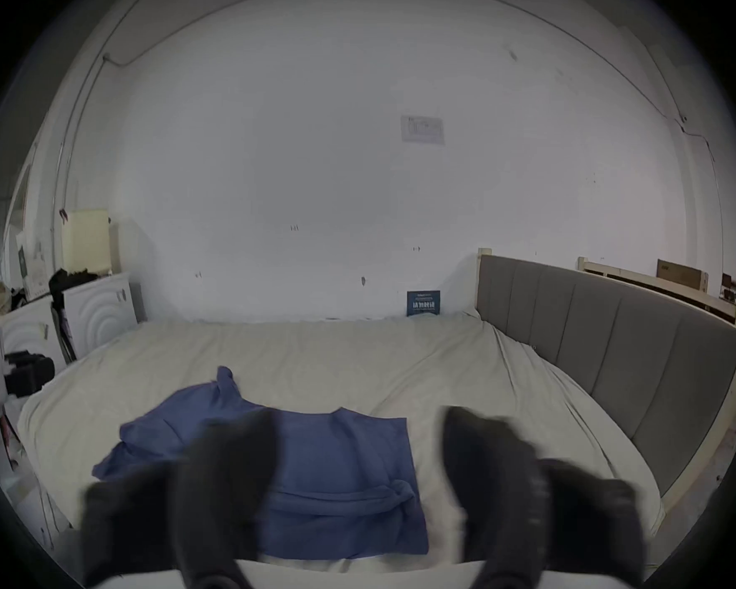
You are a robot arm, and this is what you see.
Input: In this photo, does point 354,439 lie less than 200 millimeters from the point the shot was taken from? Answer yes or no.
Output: No
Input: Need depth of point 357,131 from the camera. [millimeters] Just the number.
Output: 1021
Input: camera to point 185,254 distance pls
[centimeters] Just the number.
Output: 113.8
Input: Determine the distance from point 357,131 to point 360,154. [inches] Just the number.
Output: 5.3
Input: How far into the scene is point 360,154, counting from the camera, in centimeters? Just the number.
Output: 105.1
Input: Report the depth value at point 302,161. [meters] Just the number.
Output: 1.053
